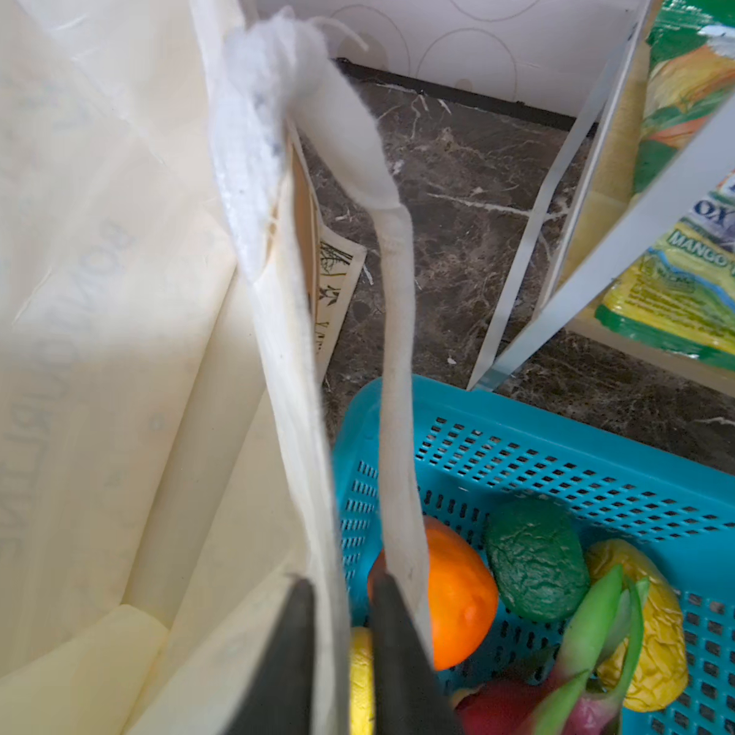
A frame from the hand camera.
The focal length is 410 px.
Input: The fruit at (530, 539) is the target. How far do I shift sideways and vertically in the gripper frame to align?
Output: Move 11.2 centimeters right and 10.9 centimeters down.
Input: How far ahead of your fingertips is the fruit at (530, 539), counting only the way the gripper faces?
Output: 11.0 centimeters along the approach axis.
